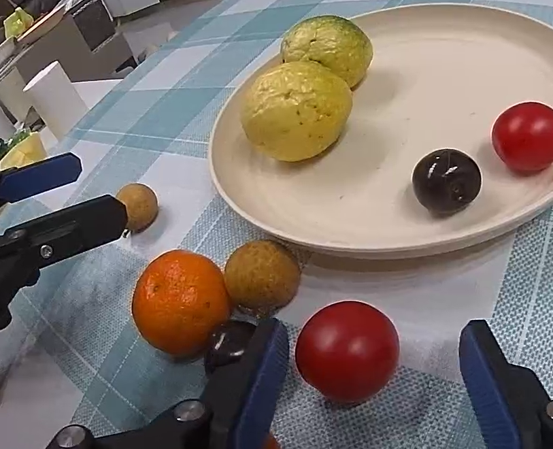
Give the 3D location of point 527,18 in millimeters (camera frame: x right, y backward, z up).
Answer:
(143, -195, 128)

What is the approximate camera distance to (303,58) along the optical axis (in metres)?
0.22

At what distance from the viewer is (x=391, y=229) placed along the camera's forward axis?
0.552 feet

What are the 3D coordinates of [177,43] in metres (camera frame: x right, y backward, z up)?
(-0.130, -0.467, 0.216)

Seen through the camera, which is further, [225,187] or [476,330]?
[225,187]

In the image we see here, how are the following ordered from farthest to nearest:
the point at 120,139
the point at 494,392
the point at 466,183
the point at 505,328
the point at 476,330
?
the point at 120,139 → the point at 466,183 → the point at 505,328 → the point at 476,330 → the point at 494,392

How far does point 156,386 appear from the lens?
0.17m

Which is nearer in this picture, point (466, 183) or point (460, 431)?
point (460, 431)

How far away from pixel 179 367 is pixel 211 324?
3.3 centimetres

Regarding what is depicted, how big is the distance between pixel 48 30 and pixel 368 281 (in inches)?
53.13

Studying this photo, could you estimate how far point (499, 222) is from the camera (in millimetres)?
121

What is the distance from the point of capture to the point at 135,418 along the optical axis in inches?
6.37

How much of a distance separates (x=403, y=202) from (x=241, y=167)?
0.09 metres

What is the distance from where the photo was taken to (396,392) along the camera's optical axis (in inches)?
5.06

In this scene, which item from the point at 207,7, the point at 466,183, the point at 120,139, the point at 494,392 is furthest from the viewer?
the point at 207,7

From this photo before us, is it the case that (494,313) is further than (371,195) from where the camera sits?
No

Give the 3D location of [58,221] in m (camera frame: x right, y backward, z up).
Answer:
(-0.083, -0.143, 0.001)

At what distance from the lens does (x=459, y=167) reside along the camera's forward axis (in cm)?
14.9

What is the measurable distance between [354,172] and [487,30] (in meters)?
0.14

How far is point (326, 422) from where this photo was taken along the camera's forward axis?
5.18 inches

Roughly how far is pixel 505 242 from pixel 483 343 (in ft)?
0.23

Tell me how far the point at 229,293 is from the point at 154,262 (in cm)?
3.4

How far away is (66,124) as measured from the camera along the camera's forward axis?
64.6cm
